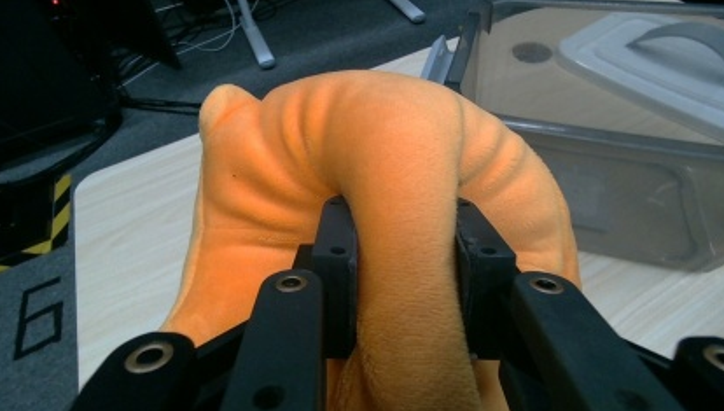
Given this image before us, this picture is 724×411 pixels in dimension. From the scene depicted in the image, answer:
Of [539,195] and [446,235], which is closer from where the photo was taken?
[446,235]

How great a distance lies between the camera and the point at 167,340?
0.062 m

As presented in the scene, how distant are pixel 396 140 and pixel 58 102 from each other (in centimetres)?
170.2

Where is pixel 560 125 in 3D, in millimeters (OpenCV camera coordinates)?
(114, -46, 216)

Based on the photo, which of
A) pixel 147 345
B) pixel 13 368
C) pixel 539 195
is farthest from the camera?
pixel 13 368

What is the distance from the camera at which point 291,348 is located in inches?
2.21

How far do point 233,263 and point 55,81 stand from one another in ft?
5.320

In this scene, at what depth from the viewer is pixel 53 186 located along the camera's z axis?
1316 mm

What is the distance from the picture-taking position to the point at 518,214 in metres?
0.105

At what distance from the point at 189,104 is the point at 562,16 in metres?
1.550

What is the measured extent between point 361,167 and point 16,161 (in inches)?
71.94

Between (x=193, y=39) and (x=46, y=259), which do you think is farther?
(x=193, y=39)

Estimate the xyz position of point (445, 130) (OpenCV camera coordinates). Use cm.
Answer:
(2.1, -1.9, 9.5)

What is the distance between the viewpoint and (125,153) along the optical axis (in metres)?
1.401

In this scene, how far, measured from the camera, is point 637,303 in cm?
27.2

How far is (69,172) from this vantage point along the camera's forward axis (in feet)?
4.467

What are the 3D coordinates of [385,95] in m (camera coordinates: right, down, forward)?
(0.006, -0.029, 0.100)

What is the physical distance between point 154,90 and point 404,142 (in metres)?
1.873

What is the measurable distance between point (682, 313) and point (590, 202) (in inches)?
4.35

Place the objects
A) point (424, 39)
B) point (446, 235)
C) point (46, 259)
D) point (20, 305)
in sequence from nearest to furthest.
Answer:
point (446, 235) → point (20, 305) → point (46, 259) → point (424, 39)

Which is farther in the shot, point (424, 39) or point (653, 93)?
point (424, 39)

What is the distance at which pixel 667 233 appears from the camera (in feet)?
0.838

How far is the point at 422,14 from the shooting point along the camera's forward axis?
1.807 m
